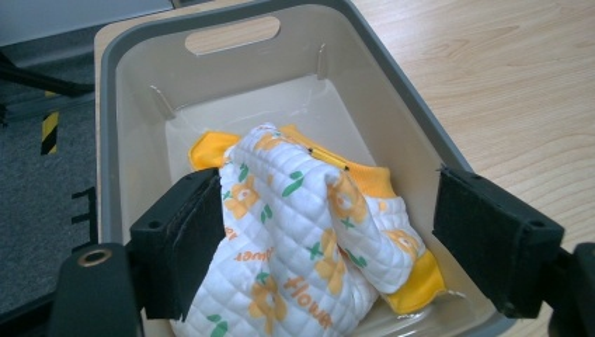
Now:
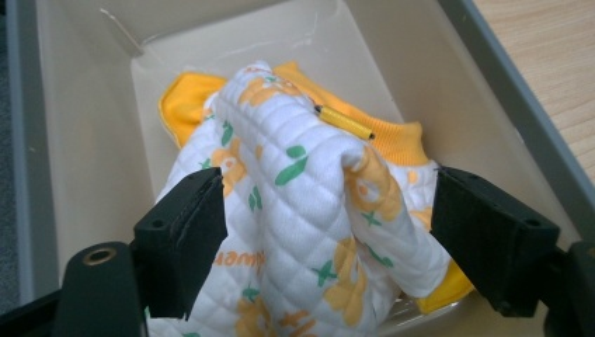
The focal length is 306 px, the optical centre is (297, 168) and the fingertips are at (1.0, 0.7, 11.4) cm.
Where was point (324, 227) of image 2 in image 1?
[315, 219]
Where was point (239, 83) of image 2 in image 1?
[254, 137]
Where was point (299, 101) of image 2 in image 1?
[298, 147]
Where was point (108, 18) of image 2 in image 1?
[155, 92]
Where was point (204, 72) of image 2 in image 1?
[222, 131]
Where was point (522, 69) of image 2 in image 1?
[467, 131]
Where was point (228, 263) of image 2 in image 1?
[245, 259]
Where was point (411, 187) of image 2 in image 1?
[382, 214]
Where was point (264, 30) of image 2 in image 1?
[270, 101]
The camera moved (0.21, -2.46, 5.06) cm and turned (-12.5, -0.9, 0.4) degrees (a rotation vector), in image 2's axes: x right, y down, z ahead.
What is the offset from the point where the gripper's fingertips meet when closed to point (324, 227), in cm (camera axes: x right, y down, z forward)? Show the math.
Same point in image 1: (315, 219)
Lens distortion: small
With the camera's turn undone = (315, 219) rotated by (12.5, 0.9, -0.4) degrees = (320, 152)
Shift in y = 152 − 227 = -75 px
Pixels from centre = 152 − 168 = -16 px
Depth = (focal length × move down − pixels from centre × move ahead) ÷ shift = (306 × (-2.46) − (-16) × 5.06) ÷ (-75) = (-752.76 − (-80.96)) ÷ (-75) = -671.8 ÷ (-75) = 9.0 cm
Right of the camera = (x − centre x) × depth ÷ focal length = (324 − 297) × 9.0 ÷ 306 = 0.8 cm
Down from the camera = (y − centre y) × depth ÷ focal length = (227 − 168) × 9.0 ÷ 306 = 1.7 cm
Offset = (right, down, depth) − fingertips = (0.8, 1.7, 9.0) − (1.0, 0.7, 11.4) = (-0.2, 1.0, -2.4) cm
Between the fingers? maybe
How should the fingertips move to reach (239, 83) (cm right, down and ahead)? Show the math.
Same point in image 1: (254, 137)
Lens distortion: small
With the camera's turn undone = (254, 137) rotated by (12.5, 0.9, -0.4) degrees = (257, 67)
Shift in x = 257 − 239 = 18 px
Pixels from centre = 257 − 297 = -40 px
Depth = (focal length × move right − pixels from centre × move ahead) ÷ shift = (306 × 0.21 − (-40) × 5.06) ÷ 18 = (64.26 − (-202.4)) ÷ 18 = 266.66 ÷ 18 = 14.8 cm
Right of the camera = (x − centre x) × depth ÷ focal length = (239 − 297) × 14.8 ÷ 306 = -2.8 cm
Down from the camera = (y − centre y) × depth ÷ focal length = (83 − 168) × 14.8 ÷ 306 = -4.1 cm
Offset = (right, down, depth) − fingertips = (-2.8, -4.1, 14.8) − (1.0, 0.7, 11.4) = (-3.8, -4.8, 3.4) cm
Between the fingers? no
